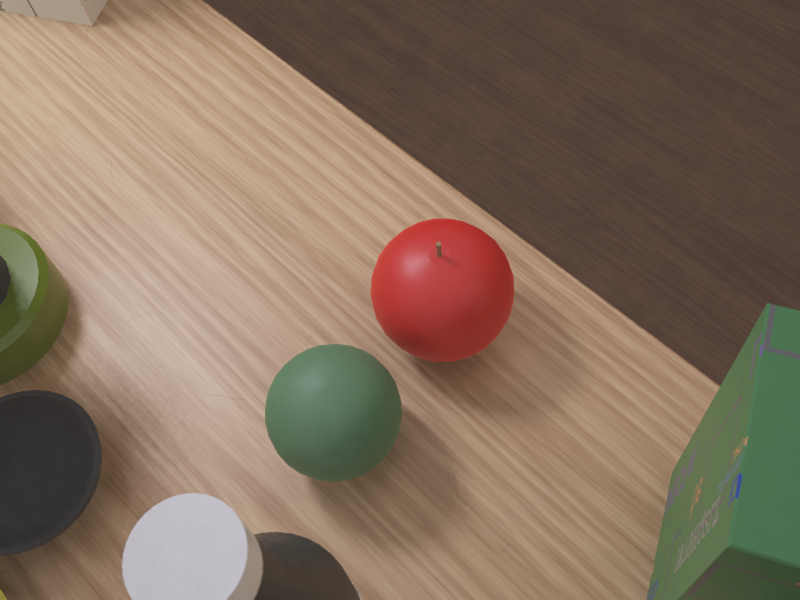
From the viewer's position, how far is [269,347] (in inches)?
19.69

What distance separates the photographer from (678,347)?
1.155 m

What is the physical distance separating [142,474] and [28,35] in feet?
1.136

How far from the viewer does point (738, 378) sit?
316mm

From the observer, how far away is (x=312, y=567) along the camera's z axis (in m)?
0.280

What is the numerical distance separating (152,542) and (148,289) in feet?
1.074

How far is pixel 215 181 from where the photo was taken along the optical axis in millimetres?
559

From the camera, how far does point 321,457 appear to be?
41.4cm

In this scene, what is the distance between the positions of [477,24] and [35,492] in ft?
3.846

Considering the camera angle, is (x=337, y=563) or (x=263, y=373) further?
(x=263, y=373)

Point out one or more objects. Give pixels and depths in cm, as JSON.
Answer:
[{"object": "ball", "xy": [333, 412], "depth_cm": 40.9}]

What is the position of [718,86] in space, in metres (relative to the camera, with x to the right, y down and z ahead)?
(0.477, -0.319, 1.355)

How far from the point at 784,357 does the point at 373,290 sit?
22.0 cm

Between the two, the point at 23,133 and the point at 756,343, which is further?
the point at 23,133

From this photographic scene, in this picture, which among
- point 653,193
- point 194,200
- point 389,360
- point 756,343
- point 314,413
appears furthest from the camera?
point 653,193

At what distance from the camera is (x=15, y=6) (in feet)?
2.099

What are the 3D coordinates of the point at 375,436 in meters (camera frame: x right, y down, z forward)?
(-0.011, 0.063, 0.418)

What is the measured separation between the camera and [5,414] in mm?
474
